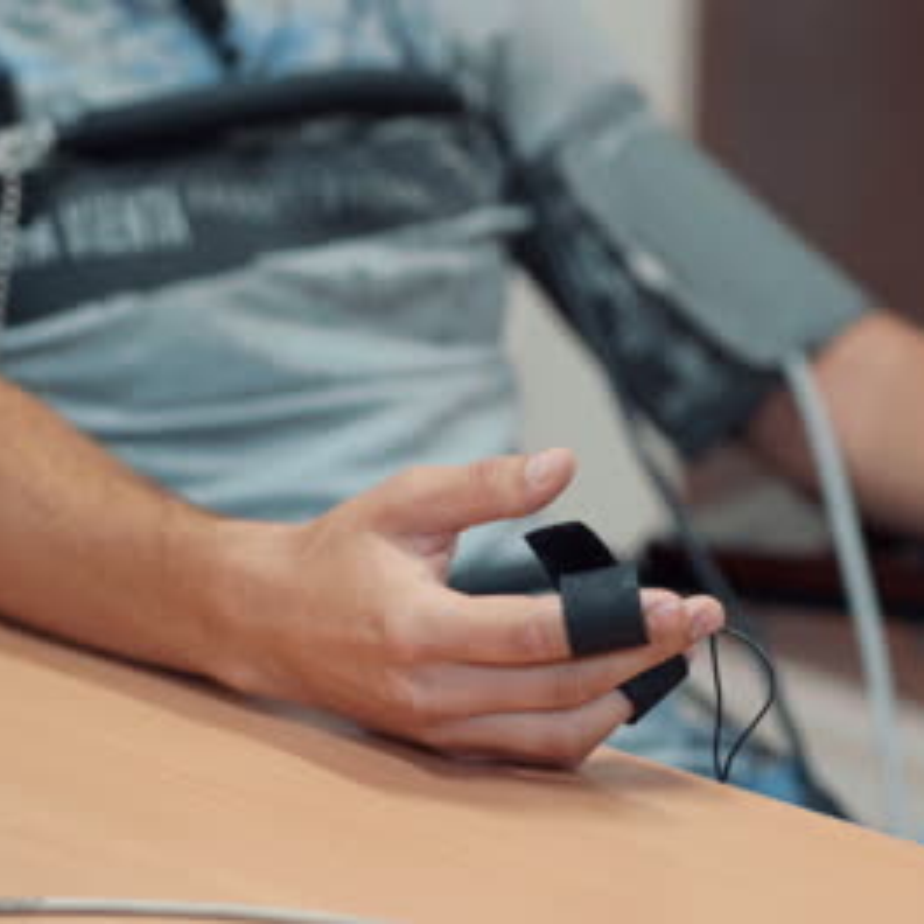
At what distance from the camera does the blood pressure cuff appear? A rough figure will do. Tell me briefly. About 108 cm.
